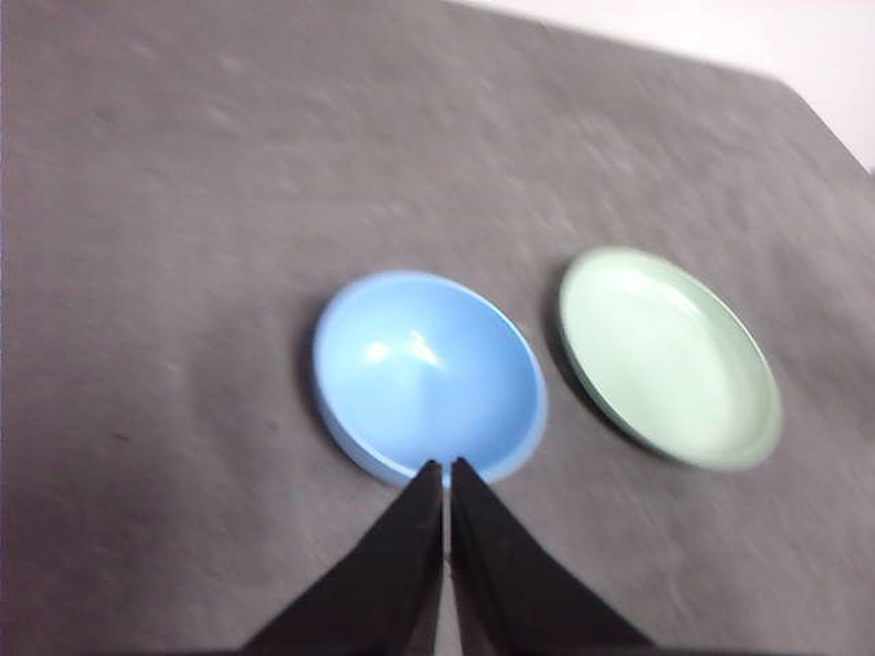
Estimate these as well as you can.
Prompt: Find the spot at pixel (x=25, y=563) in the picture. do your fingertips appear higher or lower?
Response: higher

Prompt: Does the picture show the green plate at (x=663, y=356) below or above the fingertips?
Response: above

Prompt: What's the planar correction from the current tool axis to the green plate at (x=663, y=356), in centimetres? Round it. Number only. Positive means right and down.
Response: (18, 13)

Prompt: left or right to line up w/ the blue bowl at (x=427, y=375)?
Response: left

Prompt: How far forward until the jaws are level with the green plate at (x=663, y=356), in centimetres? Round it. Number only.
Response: 37

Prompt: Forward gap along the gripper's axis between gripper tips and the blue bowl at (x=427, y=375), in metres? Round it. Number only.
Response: 0.26

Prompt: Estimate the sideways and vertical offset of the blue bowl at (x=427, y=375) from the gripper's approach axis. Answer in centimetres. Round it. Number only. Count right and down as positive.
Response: (-1, 10)

